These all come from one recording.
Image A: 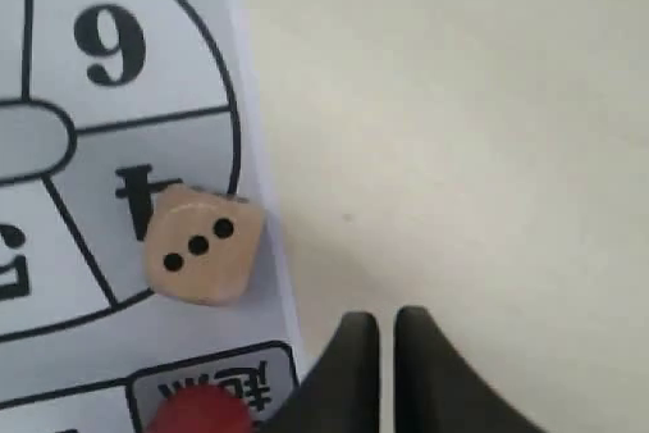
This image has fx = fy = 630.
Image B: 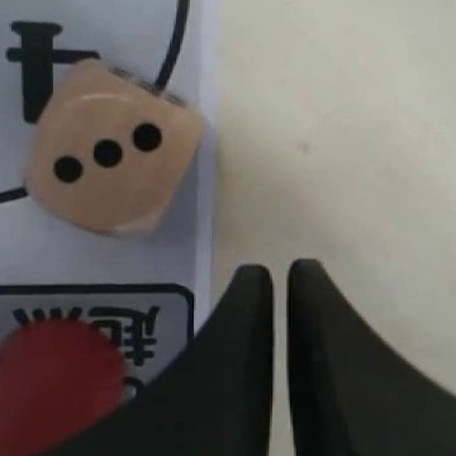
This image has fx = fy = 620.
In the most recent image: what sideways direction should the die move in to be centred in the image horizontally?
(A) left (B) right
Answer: B
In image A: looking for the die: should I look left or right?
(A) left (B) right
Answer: A
